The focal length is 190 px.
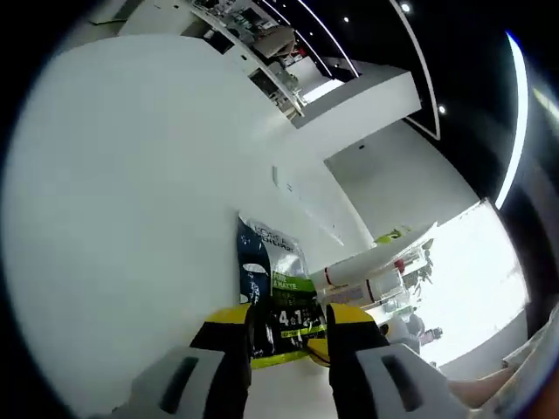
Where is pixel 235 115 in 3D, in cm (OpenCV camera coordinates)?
(-10.0, -20.2, 30.1)

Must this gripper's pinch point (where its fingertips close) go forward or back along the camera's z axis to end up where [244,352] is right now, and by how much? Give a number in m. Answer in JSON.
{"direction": "back", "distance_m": 0.056}

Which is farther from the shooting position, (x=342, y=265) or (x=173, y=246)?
(x=342, y=265)

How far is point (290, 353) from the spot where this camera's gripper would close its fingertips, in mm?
80

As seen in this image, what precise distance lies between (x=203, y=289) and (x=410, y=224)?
262.8 centimetres

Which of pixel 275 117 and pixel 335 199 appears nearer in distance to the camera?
pixel 275 117

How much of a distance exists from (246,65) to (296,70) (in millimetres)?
4262

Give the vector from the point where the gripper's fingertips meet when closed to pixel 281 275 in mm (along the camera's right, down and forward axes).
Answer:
(-4, 10, 76)

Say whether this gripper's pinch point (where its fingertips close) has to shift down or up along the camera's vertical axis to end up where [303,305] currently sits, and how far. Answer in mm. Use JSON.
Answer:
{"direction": "down", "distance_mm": 47}

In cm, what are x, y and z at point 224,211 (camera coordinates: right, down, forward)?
(-6.2, -1.0, 17.6)

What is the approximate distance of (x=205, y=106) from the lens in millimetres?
228

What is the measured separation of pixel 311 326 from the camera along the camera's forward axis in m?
0.189

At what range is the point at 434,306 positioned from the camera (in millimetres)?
1518

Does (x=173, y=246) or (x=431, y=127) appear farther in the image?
(x=431, y=127)

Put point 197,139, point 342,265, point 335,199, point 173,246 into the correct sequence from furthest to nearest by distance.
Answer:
point 335,199 > point 342,265 > point 197,139 > point 173,246

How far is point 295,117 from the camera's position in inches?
97.09

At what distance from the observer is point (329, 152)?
2613 mm

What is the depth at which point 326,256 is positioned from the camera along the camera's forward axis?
1.155 ft

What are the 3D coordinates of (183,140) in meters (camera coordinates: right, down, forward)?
(-0.113, -0.087, 0.164)

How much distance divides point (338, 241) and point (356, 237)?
0.338 metres

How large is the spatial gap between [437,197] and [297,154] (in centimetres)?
253.4

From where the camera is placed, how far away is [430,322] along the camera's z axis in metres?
1.464

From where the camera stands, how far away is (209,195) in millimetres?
167

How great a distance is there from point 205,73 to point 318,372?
56.5 cm

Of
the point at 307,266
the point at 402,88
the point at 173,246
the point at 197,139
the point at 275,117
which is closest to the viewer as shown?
the point at 173,246

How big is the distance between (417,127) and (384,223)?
2113 millimetres

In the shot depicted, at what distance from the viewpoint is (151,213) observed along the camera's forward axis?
10.7 centimetres
